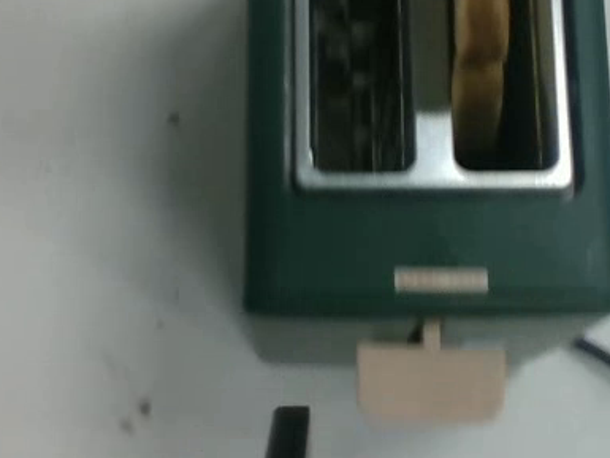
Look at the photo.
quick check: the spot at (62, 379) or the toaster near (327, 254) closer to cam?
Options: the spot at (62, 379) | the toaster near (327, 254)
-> the toaster near (327, 254)
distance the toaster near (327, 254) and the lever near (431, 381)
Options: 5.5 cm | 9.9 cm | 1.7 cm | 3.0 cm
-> 5.5 cm
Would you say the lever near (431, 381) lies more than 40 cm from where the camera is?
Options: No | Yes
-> No
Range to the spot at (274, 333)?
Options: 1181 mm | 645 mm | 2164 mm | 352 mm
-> 352 mm
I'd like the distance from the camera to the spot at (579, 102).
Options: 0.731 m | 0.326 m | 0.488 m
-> 0.326 m
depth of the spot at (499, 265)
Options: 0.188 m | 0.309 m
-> 0.309 m
